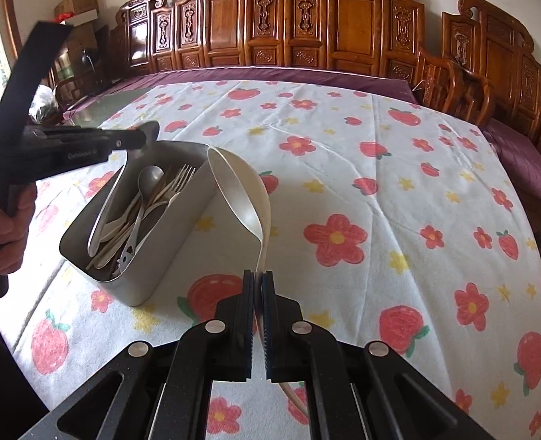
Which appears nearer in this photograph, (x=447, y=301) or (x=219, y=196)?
(x=447, y=301)

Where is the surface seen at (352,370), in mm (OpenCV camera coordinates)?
(26, 46, 63)

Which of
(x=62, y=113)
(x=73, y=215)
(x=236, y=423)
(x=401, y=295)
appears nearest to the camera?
(x=236, y=423)

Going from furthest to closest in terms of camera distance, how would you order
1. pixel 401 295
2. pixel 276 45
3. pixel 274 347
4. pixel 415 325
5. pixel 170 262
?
pixel 276 45
pixel 170 262
pixel 401 295
pixel 415 325
pixel 274 347

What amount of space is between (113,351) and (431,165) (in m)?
0.492

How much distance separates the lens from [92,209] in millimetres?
241

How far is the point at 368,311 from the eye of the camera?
20.0 cm

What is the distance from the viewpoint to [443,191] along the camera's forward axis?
11.62 inches

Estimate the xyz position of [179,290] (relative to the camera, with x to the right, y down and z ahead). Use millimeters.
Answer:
(-89, 70, 222)

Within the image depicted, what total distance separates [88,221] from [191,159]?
0.159 m

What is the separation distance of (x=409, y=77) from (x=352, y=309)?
1.184m

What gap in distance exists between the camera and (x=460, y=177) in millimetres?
315

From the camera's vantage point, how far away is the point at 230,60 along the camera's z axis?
1.144 metres

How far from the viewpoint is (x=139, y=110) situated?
550mm

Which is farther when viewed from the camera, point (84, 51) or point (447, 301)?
point (84, 51)

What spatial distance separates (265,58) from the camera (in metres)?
1.090

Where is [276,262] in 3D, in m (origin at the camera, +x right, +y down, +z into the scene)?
(0.006, 0.042, 0.240)

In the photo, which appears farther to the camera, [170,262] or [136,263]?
[170,262]

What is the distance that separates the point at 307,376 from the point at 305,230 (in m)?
0.206

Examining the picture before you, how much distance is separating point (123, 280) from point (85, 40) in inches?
83.04

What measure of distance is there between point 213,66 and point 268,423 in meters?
1.520

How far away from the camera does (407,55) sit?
829mm

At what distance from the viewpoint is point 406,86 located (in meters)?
0.855
